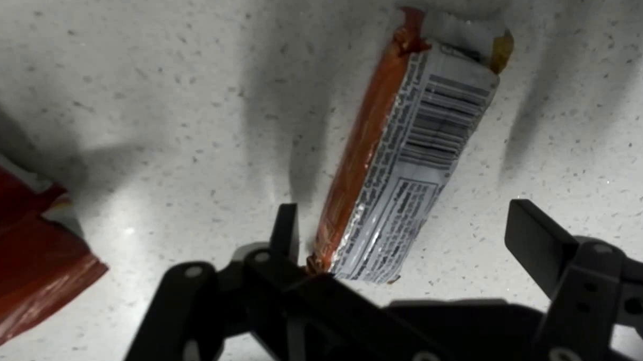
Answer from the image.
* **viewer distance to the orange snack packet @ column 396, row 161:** 0.138 m
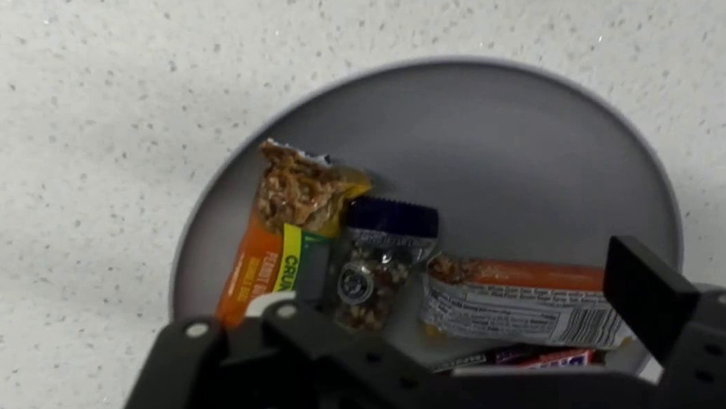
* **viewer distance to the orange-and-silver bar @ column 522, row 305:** 0.247 m
